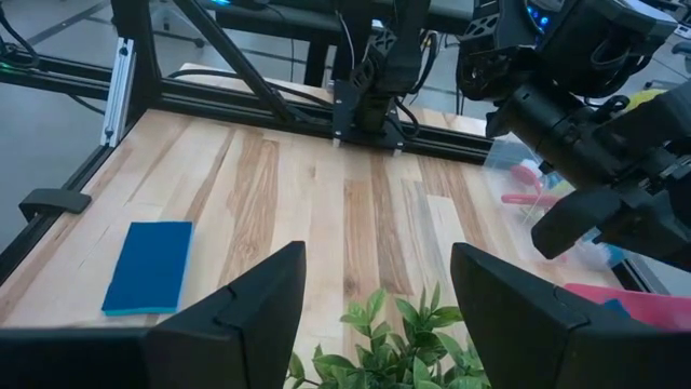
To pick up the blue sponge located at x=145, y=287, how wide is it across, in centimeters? roughly 6.7 centimeters
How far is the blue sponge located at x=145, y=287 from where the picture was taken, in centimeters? roughly 34.2 centimeters
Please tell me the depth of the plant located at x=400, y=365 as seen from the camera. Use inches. roughly 9.0 inches
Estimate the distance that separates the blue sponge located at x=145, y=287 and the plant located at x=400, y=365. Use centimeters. roughly 26.0 centimeters
